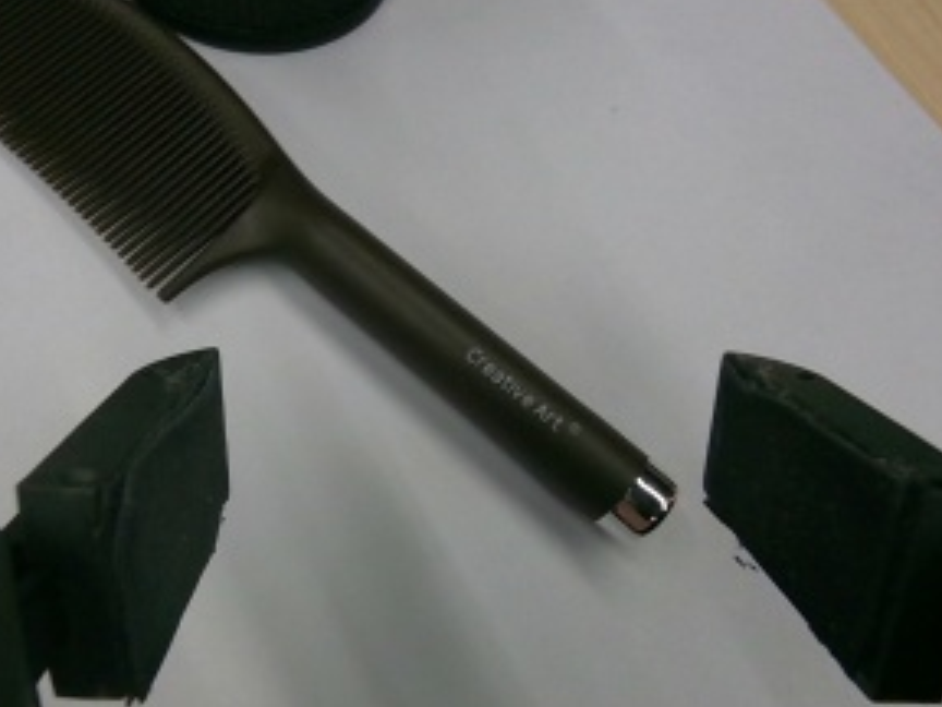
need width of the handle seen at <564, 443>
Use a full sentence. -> The handle seen at <564, 443> is approximately 1.7 cm in width.
